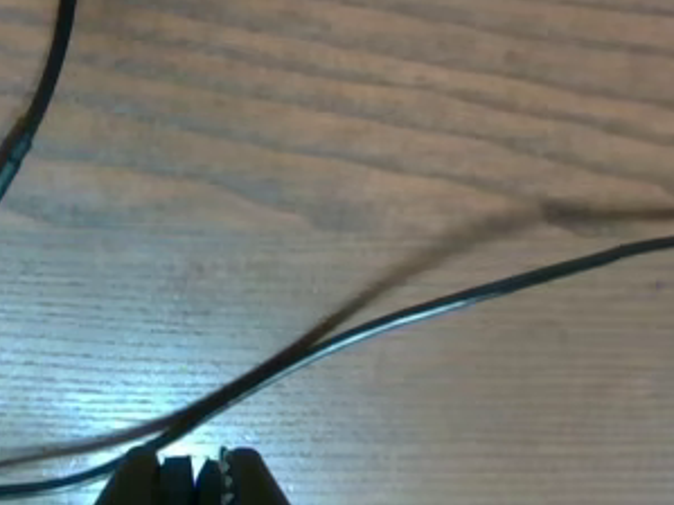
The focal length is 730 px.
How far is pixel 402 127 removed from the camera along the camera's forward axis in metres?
0.240

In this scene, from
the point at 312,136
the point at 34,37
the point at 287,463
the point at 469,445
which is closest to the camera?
the point at 34,37

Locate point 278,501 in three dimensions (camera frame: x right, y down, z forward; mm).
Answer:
(-6, 26, 78)

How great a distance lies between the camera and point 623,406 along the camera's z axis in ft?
0.964

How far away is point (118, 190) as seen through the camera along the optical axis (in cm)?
21.7

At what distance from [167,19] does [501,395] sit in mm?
173

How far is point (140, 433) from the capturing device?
238 mm

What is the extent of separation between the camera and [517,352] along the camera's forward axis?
274 millimetres

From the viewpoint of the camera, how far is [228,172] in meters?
0.226

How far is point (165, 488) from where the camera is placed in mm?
81

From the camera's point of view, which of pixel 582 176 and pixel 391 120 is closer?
pixel 391 120

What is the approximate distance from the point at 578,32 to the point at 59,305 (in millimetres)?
187

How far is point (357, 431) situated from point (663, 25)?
0.552 ft

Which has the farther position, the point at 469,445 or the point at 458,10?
the point at 469,445

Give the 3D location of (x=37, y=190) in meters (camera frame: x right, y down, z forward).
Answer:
(-0.090, -0.019, 0.209)

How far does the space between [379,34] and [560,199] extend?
8.5 cm

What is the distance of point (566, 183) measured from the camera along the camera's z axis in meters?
0.264

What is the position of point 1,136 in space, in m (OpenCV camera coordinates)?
(-0.099, -0.034, 0.202)

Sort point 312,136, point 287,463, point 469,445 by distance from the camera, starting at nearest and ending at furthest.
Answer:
point 312,136, point 287,463, point 469,445

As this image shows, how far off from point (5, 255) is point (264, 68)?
0.098m

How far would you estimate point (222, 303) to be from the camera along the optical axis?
0.236 metres

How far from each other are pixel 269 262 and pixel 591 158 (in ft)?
0.375

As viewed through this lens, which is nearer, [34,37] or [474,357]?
[34,37]
